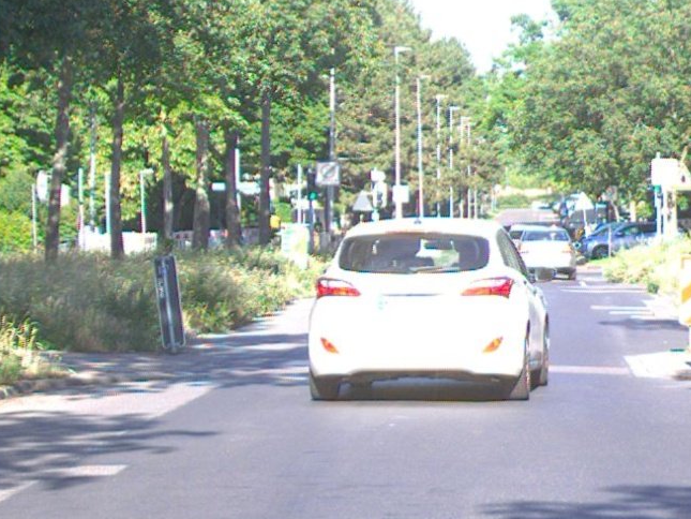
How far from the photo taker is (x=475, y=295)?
1134 inches

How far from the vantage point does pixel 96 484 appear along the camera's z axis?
20.8 m

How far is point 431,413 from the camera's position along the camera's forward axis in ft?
88.5

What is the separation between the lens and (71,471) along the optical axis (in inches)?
856

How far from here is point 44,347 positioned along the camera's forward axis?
3423 cm
